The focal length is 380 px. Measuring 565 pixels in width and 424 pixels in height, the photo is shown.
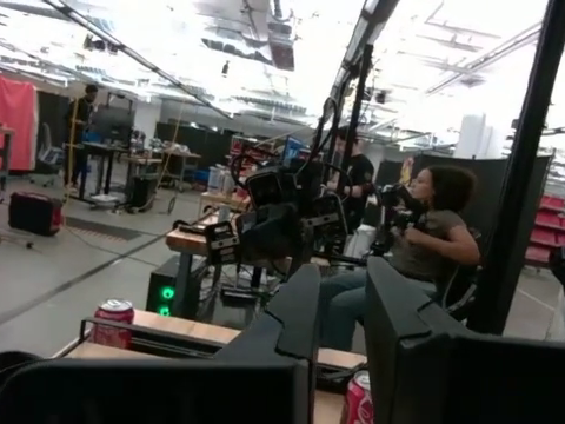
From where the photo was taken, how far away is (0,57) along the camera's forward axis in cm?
493.7

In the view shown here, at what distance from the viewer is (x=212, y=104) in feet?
17.849

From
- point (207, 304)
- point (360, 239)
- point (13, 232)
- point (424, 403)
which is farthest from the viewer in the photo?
point (13, 232)

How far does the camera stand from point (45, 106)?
529.5 cm

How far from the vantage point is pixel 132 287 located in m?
3.129

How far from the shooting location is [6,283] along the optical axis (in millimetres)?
2818

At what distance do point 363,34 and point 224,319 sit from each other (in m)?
2.198

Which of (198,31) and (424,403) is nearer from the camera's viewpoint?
(424,403)

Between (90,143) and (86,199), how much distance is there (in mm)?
766

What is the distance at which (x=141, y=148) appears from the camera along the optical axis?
546.4 cm

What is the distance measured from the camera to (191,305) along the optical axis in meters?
2.183

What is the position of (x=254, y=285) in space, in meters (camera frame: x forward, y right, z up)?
(2.757, -0.198, -0.531)

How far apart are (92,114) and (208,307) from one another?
3.895 metres

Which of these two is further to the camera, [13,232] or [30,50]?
[30,50]

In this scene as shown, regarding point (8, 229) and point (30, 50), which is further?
point (30, 50)

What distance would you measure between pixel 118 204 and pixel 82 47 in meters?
2.120

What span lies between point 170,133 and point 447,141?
12.699 feet

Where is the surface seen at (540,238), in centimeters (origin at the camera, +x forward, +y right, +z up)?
(577.2, 400.9, -41.1)

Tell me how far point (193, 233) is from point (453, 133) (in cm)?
426.7

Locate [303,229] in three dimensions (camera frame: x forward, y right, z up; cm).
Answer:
(46.4, 2.5, -2.1)

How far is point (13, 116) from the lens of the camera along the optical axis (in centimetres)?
506.0

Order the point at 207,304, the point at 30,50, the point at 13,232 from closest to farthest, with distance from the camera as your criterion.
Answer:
the point at 207,304
the point at 13,232
the point at 30,50

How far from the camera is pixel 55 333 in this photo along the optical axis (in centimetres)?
229.7
